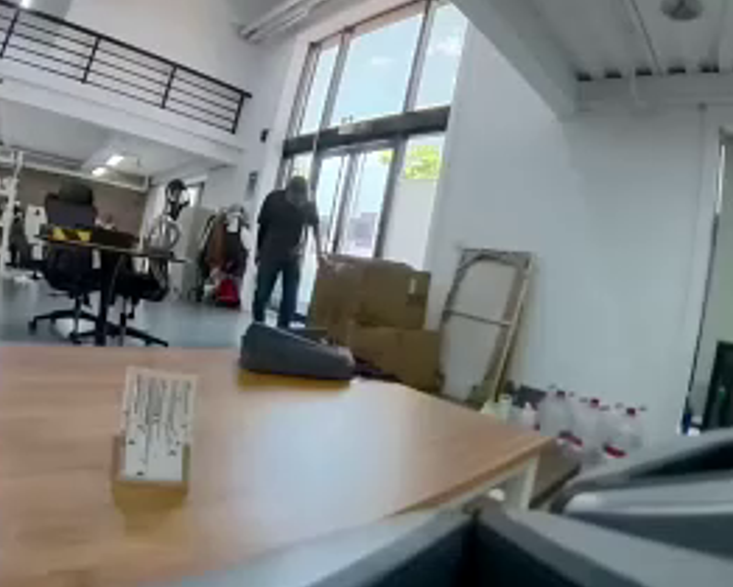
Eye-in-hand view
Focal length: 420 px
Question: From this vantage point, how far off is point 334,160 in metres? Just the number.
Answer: 5.42

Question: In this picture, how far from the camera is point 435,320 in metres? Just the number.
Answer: 3.67

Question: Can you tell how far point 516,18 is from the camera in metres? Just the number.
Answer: 2.17

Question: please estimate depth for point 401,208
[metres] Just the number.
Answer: 4.54

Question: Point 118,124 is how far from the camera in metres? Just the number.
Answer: 5.63

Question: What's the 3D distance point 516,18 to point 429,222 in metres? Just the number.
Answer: 2.27

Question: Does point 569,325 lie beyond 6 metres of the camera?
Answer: no

